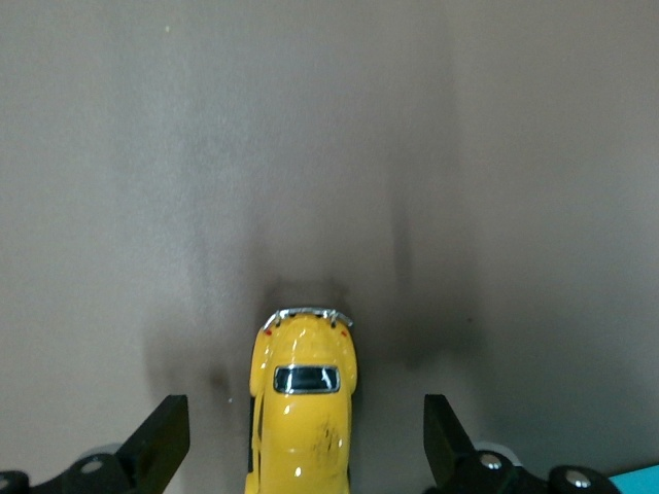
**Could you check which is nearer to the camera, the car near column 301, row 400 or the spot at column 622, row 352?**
car near column 301, row 400

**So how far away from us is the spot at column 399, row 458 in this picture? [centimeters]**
19.2

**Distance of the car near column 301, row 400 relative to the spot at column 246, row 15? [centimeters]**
16.1

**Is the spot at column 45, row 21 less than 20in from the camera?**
Yes

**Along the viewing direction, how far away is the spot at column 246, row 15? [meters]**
0.171

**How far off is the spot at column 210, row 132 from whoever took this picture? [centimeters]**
17.2

